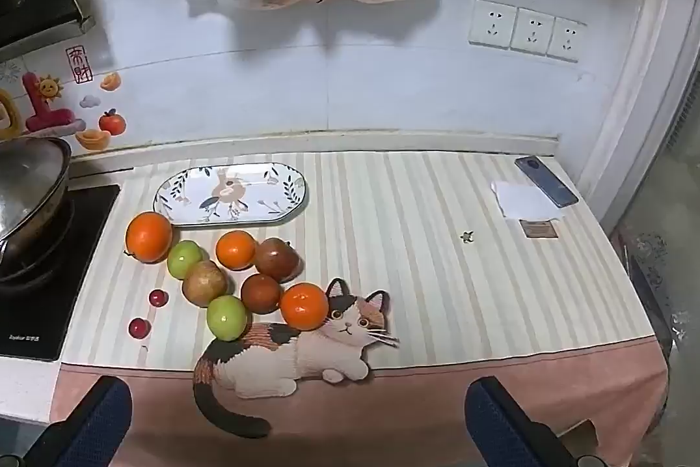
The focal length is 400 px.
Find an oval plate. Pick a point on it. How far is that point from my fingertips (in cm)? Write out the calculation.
Where the fingertips would meet: pixel (301, 375), depth: about 12.9 cm
Oval plate: pixel (248, 193), depth: about 73.2 cm
Ahead = object depth - fingertip depth = 73.2 - 12.9 = 60.3 cm
Right of the fingertips: about -9.2 cm
Down from the fingertips: about -16.7 cm
Straight-line distance = sqrt(ahead^2 + right^2 + down^2) = sqrt(60.3^2 + (-9.2)^2 + (-16.7)^2) = 63.2 cm
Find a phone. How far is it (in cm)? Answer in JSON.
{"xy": [533, 167], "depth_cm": 76.9}
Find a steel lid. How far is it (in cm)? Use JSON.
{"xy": [2, 187], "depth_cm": 51.8}
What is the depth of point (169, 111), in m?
0.740
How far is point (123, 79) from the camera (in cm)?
67.0
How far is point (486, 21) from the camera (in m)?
0.580
